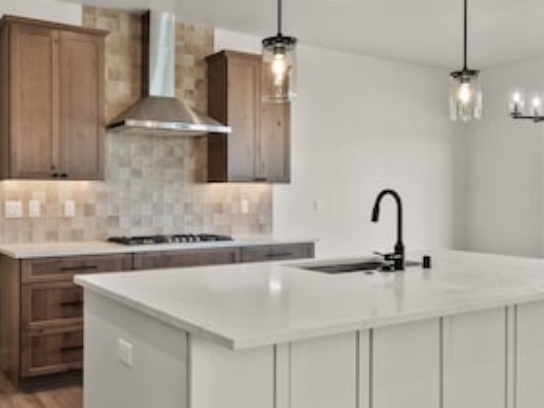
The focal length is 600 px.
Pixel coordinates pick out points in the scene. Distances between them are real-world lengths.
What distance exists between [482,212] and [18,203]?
5193 millimetres

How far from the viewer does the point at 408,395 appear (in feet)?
7.46

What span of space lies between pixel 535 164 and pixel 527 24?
1835mm

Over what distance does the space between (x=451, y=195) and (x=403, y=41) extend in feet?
7.17

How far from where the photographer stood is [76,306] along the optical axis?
379 cm

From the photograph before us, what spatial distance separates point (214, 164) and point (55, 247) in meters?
1.56

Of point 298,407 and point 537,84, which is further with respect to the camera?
point 537,84

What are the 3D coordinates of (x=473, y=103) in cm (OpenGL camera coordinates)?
(96, 48, -303)

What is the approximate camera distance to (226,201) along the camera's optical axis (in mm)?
5230

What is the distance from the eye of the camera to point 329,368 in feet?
6.69

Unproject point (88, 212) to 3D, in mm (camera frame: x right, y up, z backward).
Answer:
(-1420, -68, -4436)

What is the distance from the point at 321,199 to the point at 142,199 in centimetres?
196

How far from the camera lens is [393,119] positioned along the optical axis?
661 centimetres

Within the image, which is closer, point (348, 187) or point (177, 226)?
point (177, 226)

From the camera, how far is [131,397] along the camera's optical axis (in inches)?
81.7

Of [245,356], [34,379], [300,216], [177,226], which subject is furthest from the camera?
[300,216]

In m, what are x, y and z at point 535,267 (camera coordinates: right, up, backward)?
(1.30, -0.32, -3.17)

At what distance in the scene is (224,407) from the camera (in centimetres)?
181

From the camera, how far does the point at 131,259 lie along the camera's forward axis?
13.0 ft

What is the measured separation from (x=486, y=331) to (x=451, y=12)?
124 inches

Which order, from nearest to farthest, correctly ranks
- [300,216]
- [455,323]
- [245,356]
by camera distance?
[245,356]
[455,323]
[300,216]

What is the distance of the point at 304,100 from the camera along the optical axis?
231 inches

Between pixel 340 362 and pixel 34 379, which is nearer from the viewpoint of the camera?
pixel 340 362
